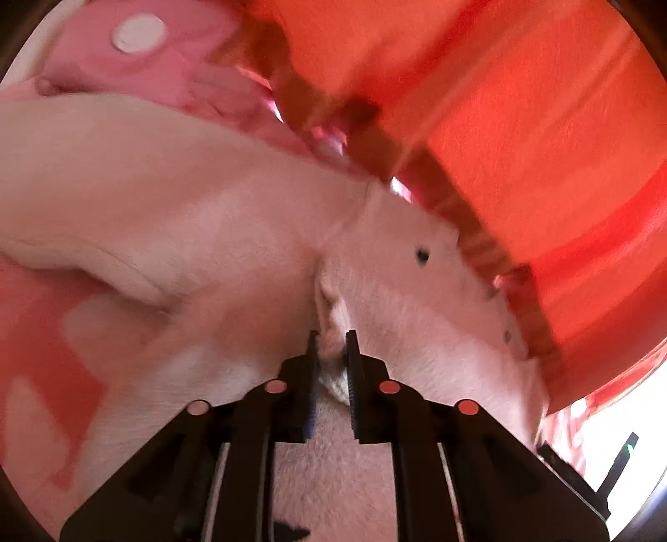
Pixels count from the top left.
**Question:** Depth reading at the pale pink fleece garment at (216, 233)?
**Answer:** 13.7 centimeters

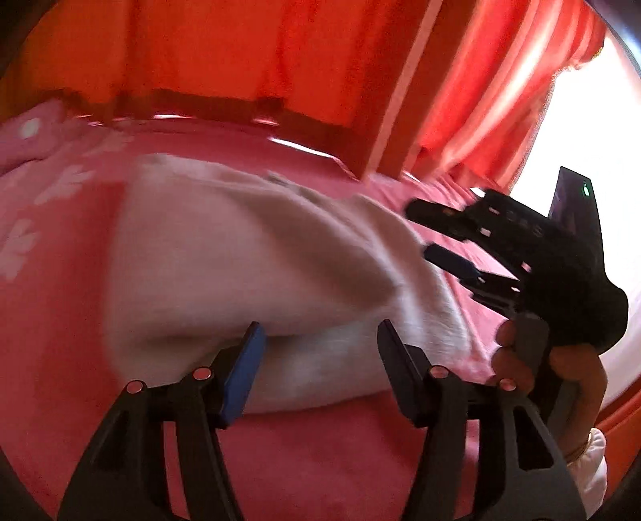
**Question:** Depth reading at the pink blanket at (320, 453)?
**Answer:** 14.3 centimeters

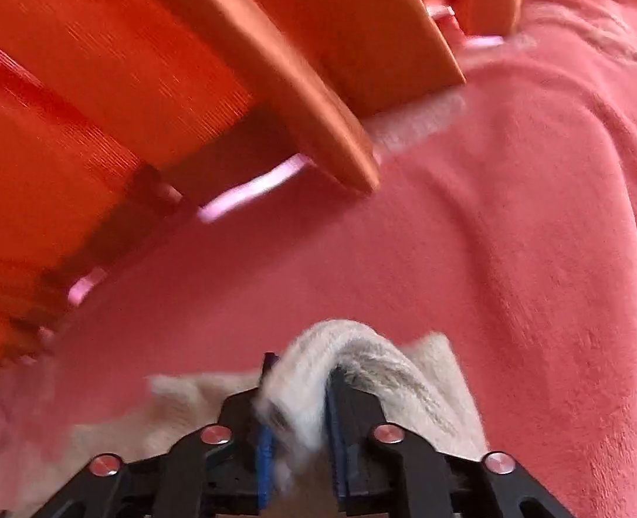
**Question:** Depth reading at the surface at (405, 224)?
**Answer:** 25.3 centimeters

